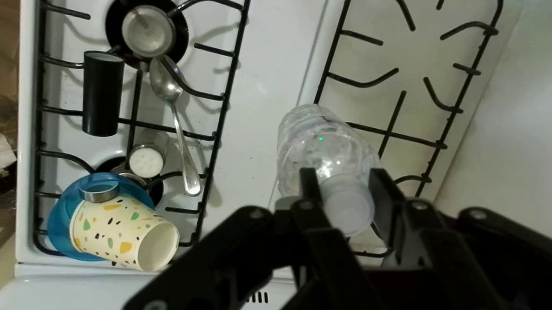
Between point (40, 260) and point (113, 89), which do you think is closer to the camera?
point (113, 89)

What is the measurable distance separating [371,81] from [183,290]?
447mm

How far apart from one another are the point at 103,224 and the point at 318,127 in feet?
1.010

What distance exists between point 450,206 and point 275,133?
0.336 m

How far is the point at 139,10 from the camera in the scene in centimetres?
42.6

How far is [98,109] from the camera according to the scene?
1.301 ft

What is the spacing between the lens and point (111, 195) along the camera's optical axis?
41.9cm

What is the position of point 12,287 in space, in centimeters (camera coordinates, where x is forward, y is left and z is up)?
(50.4, 38.6, -19.5)

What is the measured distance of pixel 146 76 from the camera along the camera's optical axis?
17.81 inches

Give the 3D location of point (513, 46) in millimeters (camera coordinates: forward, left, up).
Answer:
(506, -353, 161)

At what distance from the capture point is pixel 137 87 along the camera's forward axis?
1.484 ft

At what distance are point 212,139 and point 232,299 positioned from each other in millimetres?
411

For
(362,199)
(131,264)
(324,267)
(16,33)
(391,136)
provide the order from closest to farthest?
(324,267)
(362,199)
(131,264)
(391,136)
(16,33)

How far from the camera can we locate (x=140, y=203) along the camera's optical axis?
432mm

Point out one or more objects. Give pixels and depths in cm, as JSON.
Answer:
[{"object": "black tube", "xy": [102, 94], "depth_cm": 39.0}, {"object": "grating", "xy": [133, 122], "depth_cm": 45.6}, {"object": "blue bowl", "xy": [61, 225], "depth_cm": 42.5}, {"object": "shaker", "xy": [147, 162], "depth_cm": 42.7}, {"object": "cap", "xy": [348, 208], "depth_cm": 16.1}, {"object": "patterned cup", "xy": [114, 232], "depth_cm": 39.0}]

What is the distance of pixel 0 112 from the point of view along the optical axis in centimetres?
61.4

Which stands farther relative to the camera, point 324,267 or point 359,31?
point 359,31

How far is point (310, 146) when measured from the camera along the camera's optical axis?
0.203 m
